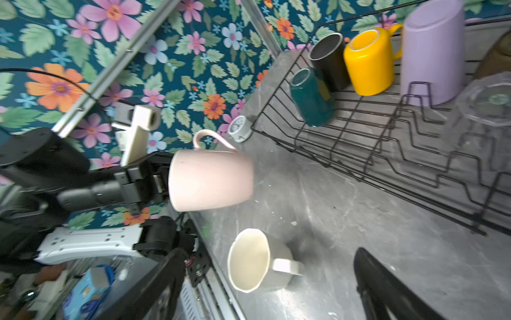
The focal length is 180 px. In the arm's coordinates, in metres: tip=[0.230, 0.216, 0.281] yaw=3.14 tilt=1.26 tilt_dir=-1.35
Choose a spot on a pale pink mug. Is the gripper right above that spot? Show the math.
Pale pink mug: at (210, 176)
Where the gripper would land: (371, 296)
Error right in the picture ≈ -0.102 m
Error up in the picture ≈ 0.105 m
Picture right, in the arm's axes = (cos(yaw), sin(yaw)) = (cos(3.14), sin(3.14)) = (-1.000, 0.002)
Picture up, in the arm's axes = (-sin(yaw), cos(yaw)) = (-0.002, -1.000)
Move = error right × picture right + error up × picture up = -0.102 × (-1.000, 0.002) + 0.105 × (-0.002, -1.000) = (0.102, -0.105) m
Goal = tip + move = (0.230, 0.216) + (0.102, -0.105) = (0.332, 0.111) m
Distance to move = √(0.102² + (-0.105)²) = 0.146 m
Lined up (within 0.02 m)? 0.146 ≥ 0.02, so no
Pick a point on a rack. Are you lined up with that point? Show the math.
Rack: at (378, 142)
Where the gripper would land: (371, 296)
Error right in the picture ≈ 0.098 m
Error up in the picture ≈ 0.208 m
Picture right, in the arm's axes = (cos(yaw), sin(yaw)) = (cos(3.14), sin(3.14)) = (-1.000, 0.002)
Picture up, in the arm's axes = (-sin(yaw), cos(yaw)) = (-0.002, -1.000)
Move = error right × picture right + error up × picture up = 0.098 × (-1.000, 0.002) + 0.208 × (-0.002, -1.000) = (-0.098, -0.208) m
Goal = tip + move = (0.230, 0.216) + (-0.098, -0.208) = (0.132, 0.008) m
Distance to move = √((-0.098)² + (-0.208)²) = 0.230 m
Lined up (within 0.02 m)? 0.230 ≥ 0.02, so no
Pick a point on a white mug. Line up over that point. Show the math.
White mug: at (259, 264)
Where the gripper would land: (371, 296)
Error right in the picture ≈ -0.160 m
Error up in the picture ≈ 0.049 m
Picture right, in the arm's axes = (cos(yaw), sin(yaw)) = (cos(3.14), sin(3.14)) = (-1.000, 0.002)
Picture up, in the arm's axes = (-sin(yaw), cos(yaw)) = (-0.002, -1.000)
Move = error right × picture right + error up × picture up = -0.160 × (-1.000, 0.002) + 0.049 × (-0.002, -1.000) = (0.160, -0.049) m
Goal = tip + move = (0.230, 0.216) + (0.160, -0.049) = (0.390, 0.167) m
Distance to move = √(0.160² + (-0.049)²) = 0.167 m
Lined up before the move (within 0.02 m)? 0.167 ≥ 0.02, so no
